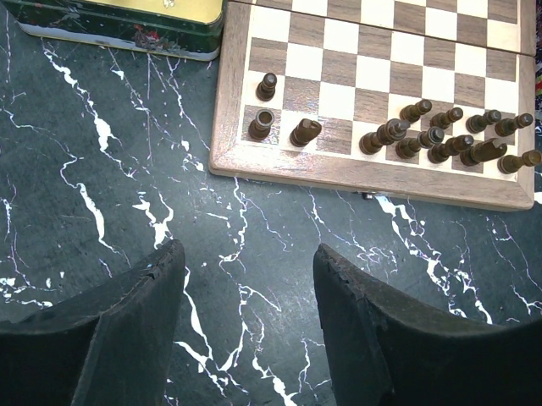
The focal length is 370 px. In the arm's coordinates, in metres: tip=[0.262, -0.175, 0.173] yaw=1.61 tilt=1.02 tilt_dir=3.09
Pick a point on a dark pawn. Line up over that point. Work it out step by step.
Dark pawn: pixel (510, 162)
Spot straight below the gripper: (222, 252)
Offset right in the picture ~ 0.244 m
Offset up in the picture ~ 0.075 m
Picture right, in the arm's axes = (cos(yaw), sin(yaw)) = (cos(1.61), sin(1.61)) = (-0.039, 0.999)
Picture up, in the arm's axes = (-sin(yaw), cos(yaw)) = (-0.999, -0.039)
Move = offset right * picture right + offset up * picture up = 0.244 * (-0.039, 0.999) + 0.075 * (-0.999, -0.039) = (-0.084, 0.241) m
Goal = tip + move = (0.262, -0.175) + (-0.084, 0.241) = (0.178, 0.066) m
Length of the move = sqrt((-0.084)**2 + 0.241**2) = 0.255 m
Lined up before the move (within 0.02 m)? 0.255 >= 0.02, so no
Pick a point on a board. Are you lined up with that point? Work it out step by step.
Board: pixel (356, 69)
Spot straight below the gripper: (222, 252)
Offset right in the picture ~ 0.110 m
Offset up in the picture ~ 0.154 m
Picture right, in the arm's axes = (cos(yaw), sin(yaw)) = (cos(1.61), sin(1.61)) = (-0.039, 0.999)
Picture up, in the arm's axes = (-sin(yaw), cos(yaw)) = (-0.999, -0.039)
Move = offset right * picture right + offset up * picture up = 0.110 * (-0.039, 0.999) + 0.154 * (-0.999, -0.039) = (-0.158, 0.104) m
Goal = tip + move = (0.262, -0.175) + (-0.158, 0.104) = (0.104, -0.071) m
Length of the move = sqrt((-0.158)**2 + 0.104**2) = 0.189 m
Lined up (within 0.02 m)? 0.189 >= 0.02, so no
